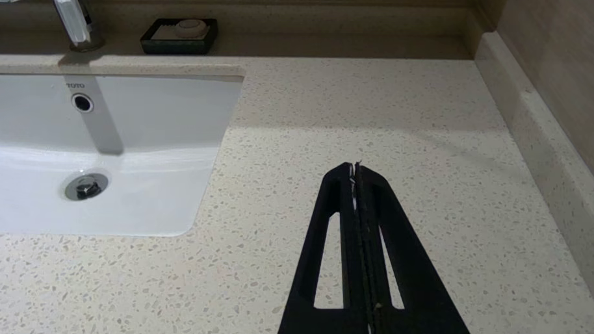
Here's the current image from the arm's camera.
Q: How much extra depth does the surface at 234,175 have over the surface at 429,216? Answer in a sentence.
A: How much farther the surface at 234,175 is than the surface at 429,216 from the camera: 54 millimeters.
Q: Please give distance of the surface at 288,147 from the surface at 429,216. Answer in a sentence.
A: As the crow flies, the surface at 288,147 to the surface at 429,216 is 160 millimeters.
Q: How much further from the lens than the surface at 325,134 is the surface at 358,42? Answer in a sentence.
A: In this image, the surface at 358,42 is behind the surface at 325,134 by roughly 166 millimeters.
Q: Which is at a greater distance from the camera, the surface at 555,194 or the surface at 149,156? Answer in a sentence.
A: Seen from the camera, of the surface at 555,194 and the surface at 149,156 the further one is the surface at 149,156.
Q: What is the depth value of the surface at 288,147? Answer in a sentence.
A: The distance between the camera and the surface at 288,147 comes out to 436 millimeters.
